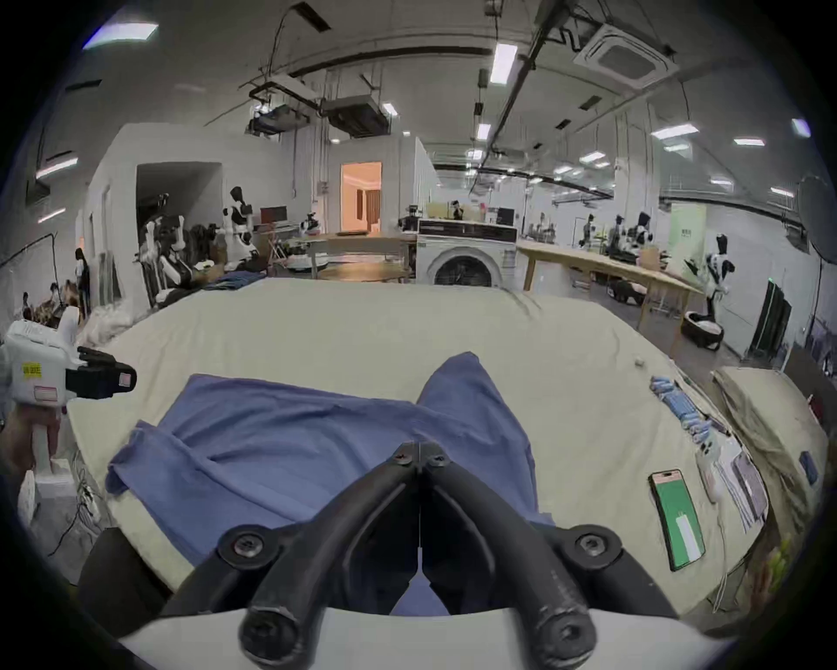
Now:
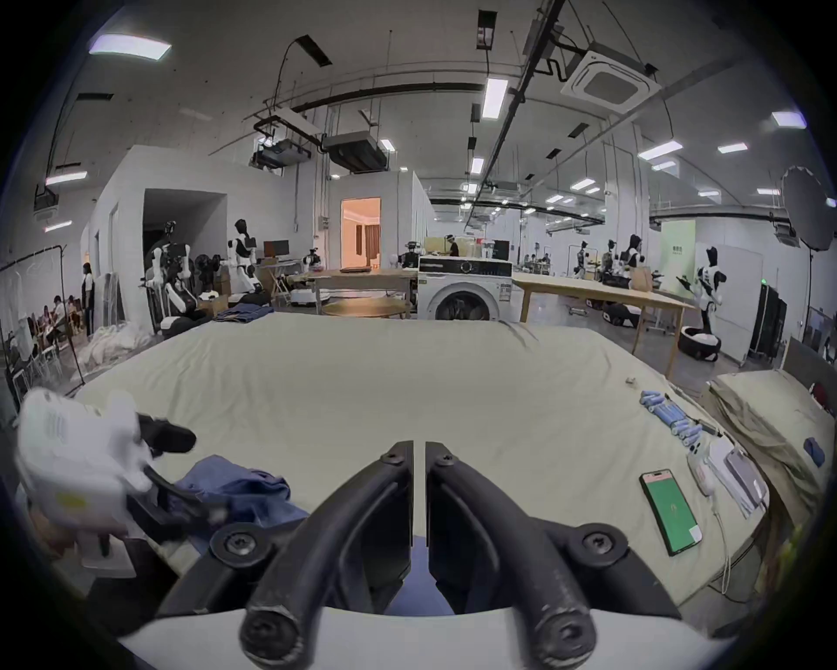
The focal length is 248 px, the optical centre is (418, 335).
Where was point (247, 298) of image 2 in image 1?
[244, 265]
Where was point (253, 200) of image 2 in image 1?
[249, 168]
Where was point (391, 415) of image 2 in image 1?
[379, 390]
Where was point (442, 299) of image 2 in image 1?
[442, 263]
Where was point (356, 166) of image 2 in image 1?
[357, 130]
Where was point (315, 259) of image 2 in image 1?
[313, 224]
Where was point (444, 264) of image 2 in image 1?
[445, 228]
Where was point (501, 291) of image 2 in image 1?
[504, 257]
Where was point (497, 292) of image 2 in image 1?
[500, 258]
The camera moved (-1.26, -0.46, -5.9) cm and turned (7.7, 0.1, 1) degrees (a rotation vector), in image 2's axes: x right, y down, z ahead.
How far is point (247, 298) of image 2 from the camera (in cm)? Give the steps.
Same point in image 1: (244, 265)
Lens distortion: too large to triangulate
Estimated depth ~ 316.1 cm
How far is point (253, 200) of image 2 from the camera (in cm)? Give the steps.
Same point in image 1: (249, 168)
Lens distortion: too large to triangulate
Estimated depth ~ 403.4 cm
